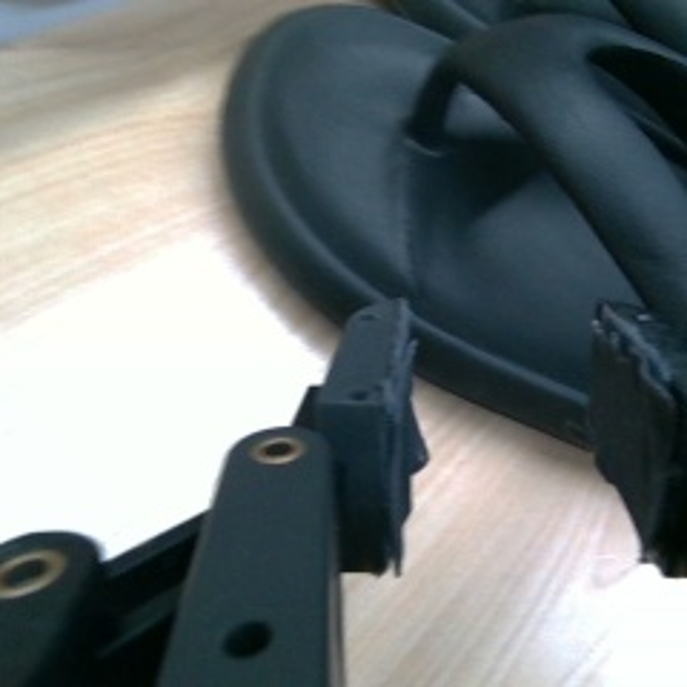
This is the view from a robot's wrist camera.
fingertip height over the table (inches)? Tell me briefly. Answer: The tool tip's height over the table is 2.4 inches.
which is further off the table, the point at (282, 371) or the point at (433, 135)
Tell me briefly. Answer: Of the point at (282, 371) and the point at (433, 135), the point at (433, 135) is higher.
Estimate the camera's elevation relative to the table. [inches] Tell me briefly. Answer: The lens's height over the table is 6.2 inches.
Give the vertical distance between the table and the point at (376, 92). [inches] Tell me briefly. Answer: Relative to the table, the height of the point at (376, 92) is 0.7 inches.
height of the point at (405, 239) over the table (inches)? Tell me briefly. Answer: The point at (405, 239) is 0.7 inches above the table.
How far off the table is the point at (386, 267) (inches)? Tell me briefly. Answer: The point at (386, 267) is 0.6 inches above the table.
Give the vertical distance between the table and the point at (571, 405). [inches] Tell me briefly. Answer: Measured up from the table, the point at (571, 405) is at 0.6 inches.
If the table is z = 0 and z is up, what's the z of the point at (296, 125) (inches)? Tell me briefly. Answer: Relative to the table, the height of the point at (296, 125) is 0.7 inches.
